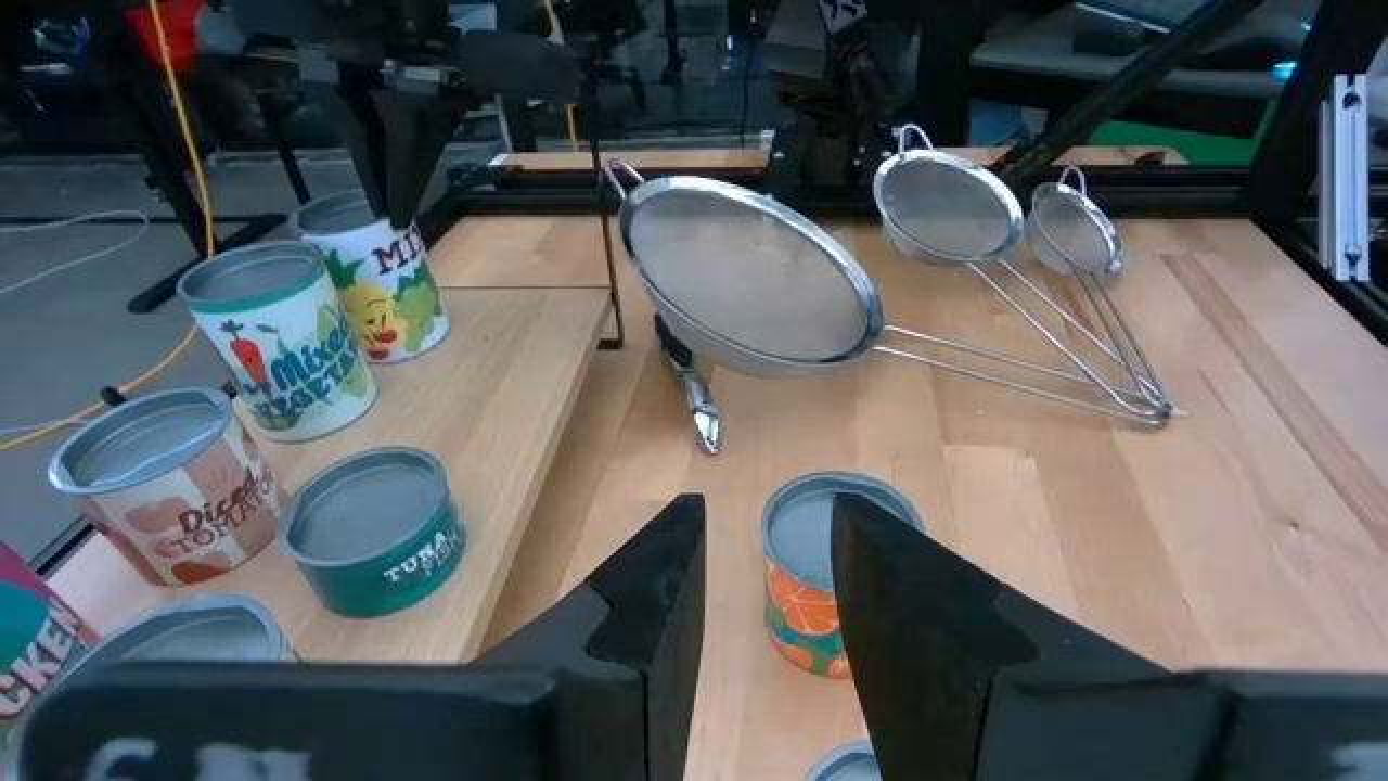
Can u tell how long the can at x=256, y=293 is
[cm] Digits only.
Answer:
10.1
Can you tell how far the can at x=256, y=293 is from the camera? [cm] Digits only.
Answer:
32.9
